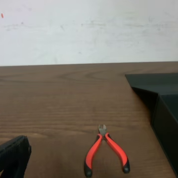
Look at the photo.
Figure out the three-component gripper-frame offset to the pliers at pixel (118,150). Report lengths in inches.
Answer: right by 0.7, down by 5.9, forward by 5.4
